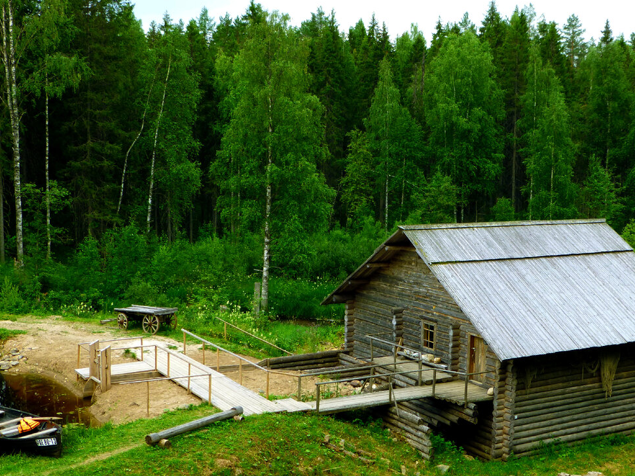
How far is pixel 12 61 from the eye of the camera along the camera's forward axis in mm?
35934

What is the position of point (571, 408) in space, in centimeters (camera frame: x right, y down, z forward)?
(746, 501, 1940)

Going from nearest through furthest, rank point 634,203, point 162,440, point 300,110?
point 162,440 < point 300,110 < point 634,203

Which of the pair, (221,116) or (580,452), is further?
(221,116)

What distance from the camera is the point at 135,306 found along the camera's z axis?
30.1m

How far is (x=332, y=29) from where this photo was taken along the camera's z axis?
198 ft

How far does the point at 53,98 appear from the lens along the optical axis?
4385cm

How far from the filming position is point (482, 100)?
51.2 m

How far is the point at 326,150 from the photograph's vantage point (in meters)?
38.5

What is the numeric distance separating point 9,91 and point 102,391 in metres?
21.0

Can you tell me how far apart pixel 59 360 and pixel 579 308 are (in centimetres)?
1857

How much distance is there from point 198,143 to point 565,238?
30.6 m

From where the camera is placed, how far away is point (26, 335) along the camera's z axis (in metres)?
28.5

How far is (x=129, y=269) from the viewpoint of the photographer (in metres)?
37.1

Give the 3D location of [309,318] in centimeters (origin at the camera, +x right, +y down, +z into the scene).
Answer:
(-44, 434, 3641)

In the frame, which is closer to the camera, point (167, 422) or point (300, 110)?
point (167, 422)

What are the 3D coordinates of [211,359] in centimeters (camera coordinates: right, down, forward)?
(-397, 457, 2529)

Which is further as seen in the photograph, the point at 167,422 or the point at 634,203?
the point at 634,203

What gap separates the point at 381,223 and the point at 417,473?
39534 mm

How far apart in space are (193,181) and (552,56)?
1435 inches

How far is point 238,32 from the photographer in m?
62.3

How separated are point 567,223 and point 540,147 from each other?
25894 mm

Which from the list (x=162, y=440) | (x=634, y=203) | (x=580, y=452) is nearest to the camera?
(x=162, y=440)
